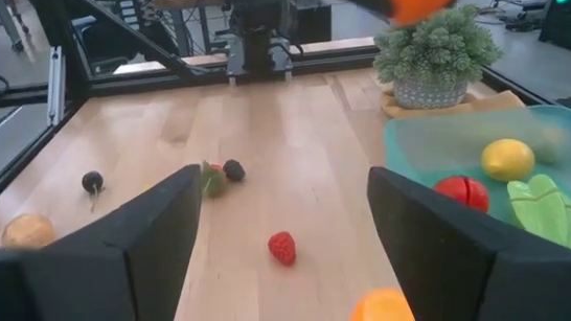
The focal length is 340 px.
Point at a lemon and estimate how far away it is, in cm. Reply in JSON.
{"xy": [507, 158], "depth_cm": 33.1}
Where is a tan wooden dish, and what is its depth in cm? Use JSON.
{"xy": [395, 108], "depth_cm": 47.7}
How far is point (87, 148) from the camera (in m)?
0.507
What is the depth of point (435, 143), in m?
0.367
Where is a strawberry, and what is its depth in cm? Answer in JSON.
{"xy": [281, 248], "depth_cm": 29.6}
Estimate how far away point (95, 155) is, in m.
0.489
